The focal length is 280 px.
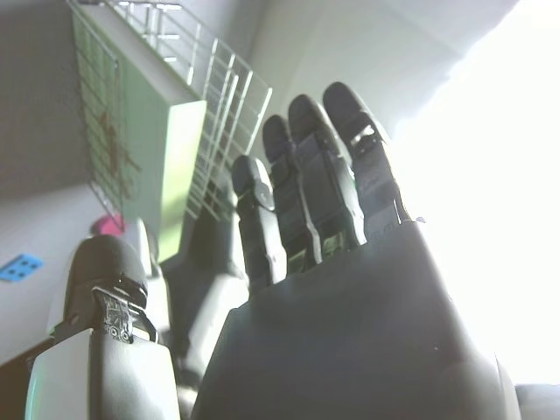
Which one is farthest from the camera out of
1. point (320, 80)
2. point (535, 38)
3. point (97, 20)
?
point (320, 80)

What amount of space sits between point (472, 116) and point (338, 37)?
0.203 metres

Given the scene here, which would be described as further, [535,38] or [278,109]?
[278,109]

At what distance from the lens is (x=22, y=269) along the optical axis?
40.2 cm

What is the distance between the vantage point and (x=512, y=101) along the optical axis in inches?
13.00

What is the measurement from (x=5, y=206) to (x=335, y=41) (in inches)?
17.74

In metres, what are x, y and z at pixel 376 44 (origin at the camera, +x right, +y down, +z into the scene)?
(0.103, -0.224, 0.364)

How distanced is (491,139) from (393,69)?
154 millimetres

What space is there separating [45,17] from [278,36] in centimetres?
27.5

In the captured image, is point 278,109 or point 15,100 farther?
point 278,109

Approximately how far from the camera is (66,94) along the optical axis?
0.923 feet

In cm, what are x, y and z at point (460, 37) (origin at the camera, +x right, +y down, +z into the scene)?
(19.0, -21.0, 32.5)

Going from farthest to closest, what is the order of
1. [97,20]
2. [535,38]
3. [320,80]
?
1. [320,80]
2. [535,38]
3. [97,20]

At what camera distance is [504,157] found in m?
0.363

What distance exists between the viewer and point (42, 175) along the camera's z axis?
1.064 feet

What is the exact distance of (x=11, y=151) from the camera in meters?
0.280

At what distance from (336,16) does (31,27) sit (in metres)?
0.324

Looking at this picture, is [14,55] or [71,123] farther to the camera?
[71,123]

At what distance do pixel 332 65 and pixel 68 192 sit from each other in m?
0.394

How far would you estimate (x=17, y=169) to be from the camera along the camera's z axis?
0.974 ft

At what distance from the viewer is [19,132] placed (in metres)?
0.273

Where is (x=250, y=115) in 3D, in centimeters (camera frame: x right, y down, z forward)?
(-7.8, -17.3, 48.1)

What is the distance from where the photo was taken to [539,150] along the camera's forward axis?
1.118 feet
